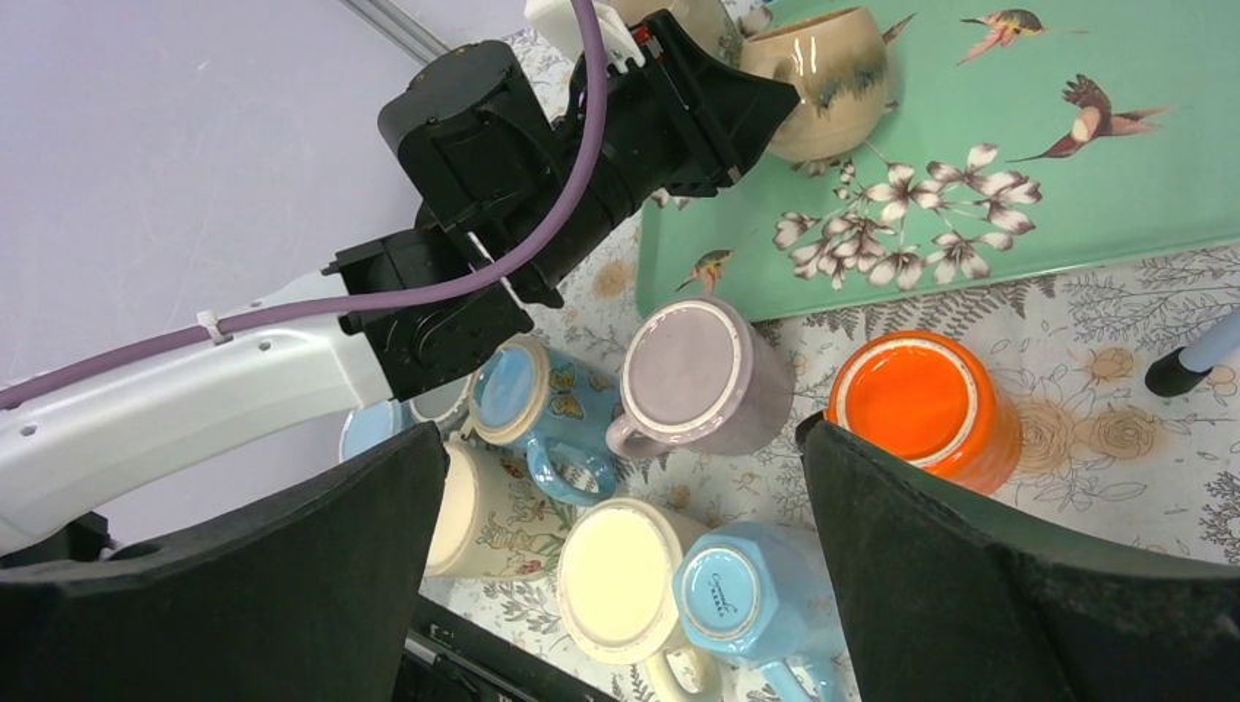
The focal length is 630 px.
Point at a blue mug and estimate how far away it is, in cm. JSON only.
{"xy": [544, 401], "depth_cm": 45.1}
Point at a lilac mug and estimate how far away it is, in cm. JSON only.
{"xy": [704, 373], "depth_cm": 40.7}
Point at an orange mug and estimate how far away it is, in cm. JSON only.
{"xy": [919, 401], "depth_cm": 32.5}
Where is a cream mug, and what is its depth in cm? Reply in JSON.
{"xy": [823, 54], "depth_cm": 40.0}
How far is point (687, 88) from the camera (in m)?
0.338
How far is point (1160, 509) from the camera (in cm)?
31.8
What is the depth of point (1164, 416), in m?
0.328
